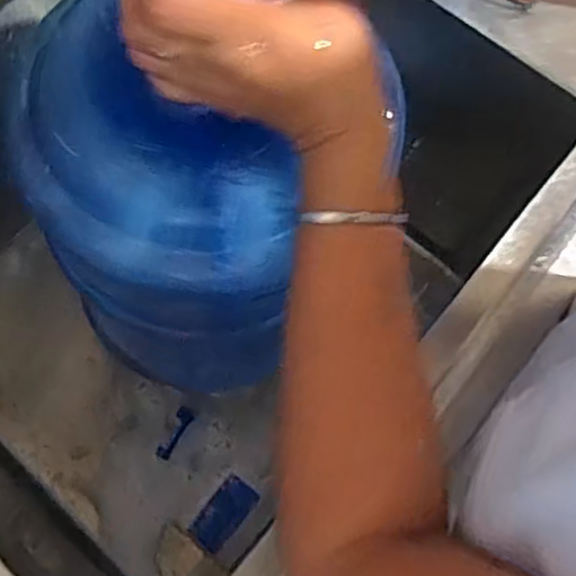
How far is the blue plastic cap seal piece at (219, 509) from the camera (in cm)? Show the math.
Edge pixels: (247, 483), (197, 546)
True size ~ 8.4 cm
Size in pixels = sqrt((247 - 197)**2 + (546 - 483)**2) = 80 px
Focal length ~ 690 px
Distance from the camera = focal length * true size / size in pixels = 690 * 8.4 / 80 = 72.5 cm
